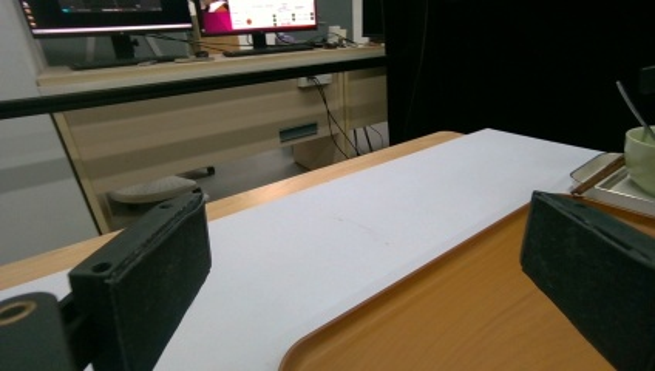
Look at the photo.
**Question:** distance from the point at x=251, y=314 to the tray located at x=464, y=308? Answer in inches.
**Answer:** 6.4 in.

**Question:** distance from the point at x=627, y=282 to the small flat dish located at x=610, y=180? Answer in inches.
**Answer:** 17.8 in.

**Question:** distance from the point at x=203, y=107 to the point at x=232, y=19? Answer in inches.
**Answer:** 21.8 in.

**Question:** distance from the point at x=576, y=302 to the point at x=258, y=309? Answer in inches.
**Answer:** 9.2 in.

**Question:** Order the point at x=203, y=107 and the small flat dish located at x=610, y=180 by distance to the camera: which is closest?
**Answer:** The small flat dish located at x=610, y=180.

